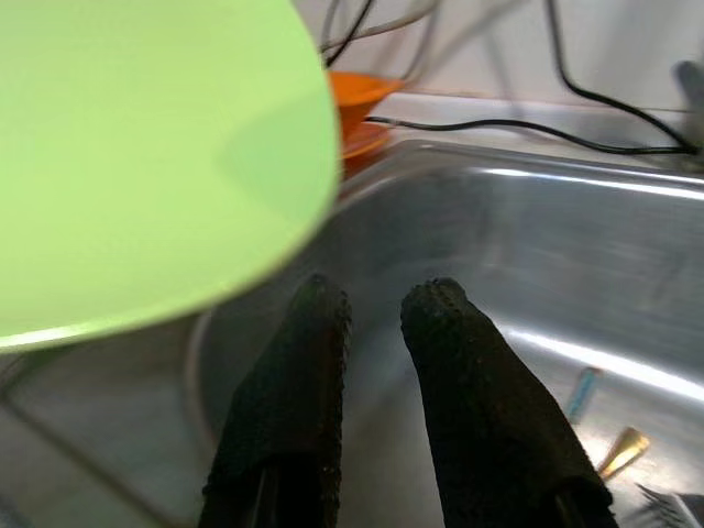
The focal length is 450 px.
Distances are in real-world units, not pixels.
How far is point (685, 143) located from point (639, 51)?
0.094 m

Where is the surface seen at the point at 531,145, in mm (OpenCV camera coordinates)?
(179, -110, 429)

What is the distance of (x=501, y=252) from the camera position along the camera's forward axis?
1.319 feet

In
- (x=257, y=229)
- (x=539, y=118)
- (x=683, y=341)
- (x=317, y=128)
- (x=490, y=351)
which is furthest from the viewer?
(x=539, y=118)

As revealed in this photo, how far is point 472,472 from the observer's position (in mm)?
65

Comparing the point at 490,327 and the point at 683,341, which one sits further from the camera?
the point at 683,341

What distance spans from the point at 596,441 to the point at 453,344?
1.114 ft

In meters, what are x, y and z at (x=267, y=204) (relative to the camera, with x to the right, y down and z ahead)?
(-0.026, -0.017, 0.137)

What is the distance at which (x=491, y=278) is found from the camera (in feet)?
1.357

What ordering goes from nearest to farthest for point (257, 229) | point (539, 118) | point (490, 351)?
1. point (490, 351)
2. point (257, 229)
3. point (539, 118)

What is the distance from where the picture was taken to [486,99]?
0.473 meters

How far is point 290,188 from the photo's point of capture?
0.142 meters

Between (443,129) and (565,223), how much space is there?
180 millimetres

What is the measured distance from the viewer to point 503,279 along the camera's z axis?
1.347 ft

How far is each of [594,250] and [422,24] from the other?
11.78 inches

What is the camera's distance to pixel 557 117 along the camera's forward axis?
43.7cm

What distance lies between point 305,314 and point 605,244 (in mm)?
354

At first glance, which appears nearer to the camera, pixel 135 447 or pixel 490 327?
pixel 490 327

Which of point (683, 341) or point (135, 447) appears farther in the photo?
point (683, 341)

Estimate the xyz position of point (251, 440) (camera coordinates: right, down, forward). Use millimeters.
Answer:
(-14, 26, 61)

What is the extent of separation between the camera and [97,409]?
15.0 cm

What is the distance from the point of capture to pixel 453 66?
0.480m

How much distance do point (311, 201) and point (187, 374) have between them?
0.085m
